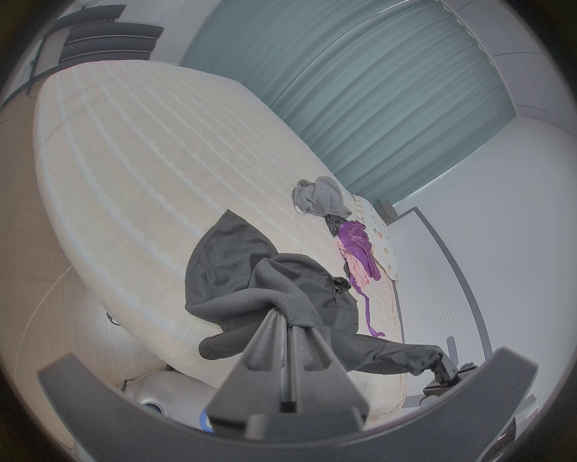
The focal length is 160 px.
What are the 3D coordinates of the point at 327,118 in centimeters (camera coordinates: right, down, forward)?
(38.2, -109.4, 129.7)

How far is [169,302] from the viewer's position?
0.569 ft

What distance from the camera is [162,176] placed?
0.806ft

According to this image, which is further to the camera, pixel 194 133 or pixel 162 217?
pixel 194 133

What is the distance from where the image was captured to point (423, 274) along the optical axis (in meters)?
0.779

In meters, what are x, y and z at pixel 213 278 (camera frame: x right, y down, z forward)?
(-0.122, 0.078, 0.234)

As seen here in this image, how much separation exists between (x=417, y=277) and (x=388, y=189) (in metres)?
1.113

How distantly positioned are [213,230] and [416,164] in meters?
1.918

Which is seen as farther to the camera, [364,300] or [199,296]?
[364,300]

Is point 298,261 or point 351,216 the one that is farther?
point 351,216

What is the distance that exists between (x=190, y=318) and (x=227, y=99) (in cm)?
95.5

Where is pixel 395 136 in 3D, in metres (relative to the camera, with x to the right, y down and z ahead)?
(1.051, -0.924, 1.181)

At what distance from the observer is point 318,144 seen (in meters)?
1.470

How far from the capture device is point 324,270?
42.8cm

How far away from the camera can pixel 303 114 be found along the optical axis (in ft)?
4.354

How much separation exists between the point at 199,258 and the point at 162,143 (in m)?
0.294

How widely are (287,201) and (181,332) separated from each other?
0.442m

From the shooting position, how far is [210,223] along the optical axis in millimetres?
282

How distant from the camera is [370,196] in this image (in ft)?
5.477

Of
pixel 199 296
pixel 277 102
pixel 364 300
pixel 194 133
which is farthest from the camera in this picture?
pixel 277 102

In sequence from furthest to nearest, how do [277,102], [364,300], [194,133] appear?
[277,102]
[364,300]
[194,133]

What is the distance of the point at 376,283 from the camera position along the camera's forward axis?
726 mm

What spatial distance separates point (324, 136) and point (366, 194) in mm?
809
